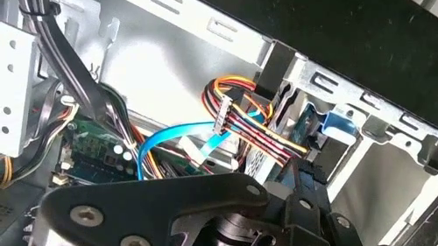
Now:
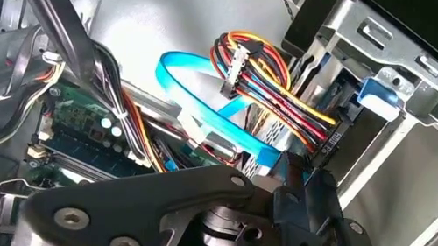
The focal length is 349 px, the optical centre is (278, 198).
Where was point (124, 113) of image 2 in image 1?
[134, 143]
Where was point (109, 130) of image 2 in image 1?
[120, 155]
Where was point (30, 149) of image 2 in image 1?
[54, 177]
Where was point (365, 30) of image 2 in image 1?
[316, 80]
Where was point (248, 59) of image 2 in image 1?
[231, 104]
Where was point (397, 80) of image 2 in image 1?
[350, 111]
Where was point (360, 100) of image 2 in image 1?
[323, 131]
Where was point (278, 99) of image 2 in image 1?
[258, 133]
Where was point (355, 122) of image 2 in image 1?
[322, 149]
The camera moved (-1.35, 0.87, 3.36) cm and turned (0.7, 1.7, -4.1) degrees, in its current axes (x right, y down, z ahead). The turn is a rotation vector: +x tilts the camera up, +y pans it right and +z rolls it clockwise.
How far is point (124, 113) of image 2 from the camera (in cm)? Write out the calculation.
Match in image 1: (134, 143)
Lens distortion: small
Without the rotation = (134, 143) rotated by (-0.7, -1.7, 4.1) degrees = (126, 136)
Disparity in y = 136 − 113 = 23 px
Pixels from centre = 136 − 198 = -62 px
Depth = (focal length × move down − pixels from centre × move ahead) ÷ disparity = (349 × 0.87 − (-62) × 3.36) ÷ 23 = (303.63 − (-208.32)) ÷ 23 = 511.95 ÷ 23 = 22.3 cm
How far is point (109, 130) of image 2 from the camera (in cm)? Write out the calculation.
Match in image 1: (120, 155)
Lens distortion: small
Without the rotation = (120, 155) rotated by (-0.7, -1.7, 4.1) degrees = (111, 147)
Disparity in y = 147 − 130 = 17 px
Pixels from centre = 147 − 198 = -51 px
Depth = (focal length × move down − pixels from centre × move ahead) ÷ disparity = (349 × 0.87 − (-51) × 3.36) ÷ 17 = (303.63 − (-171.36)) ÷ 17 = 474.99 ÷ 17 = 27.9 cm
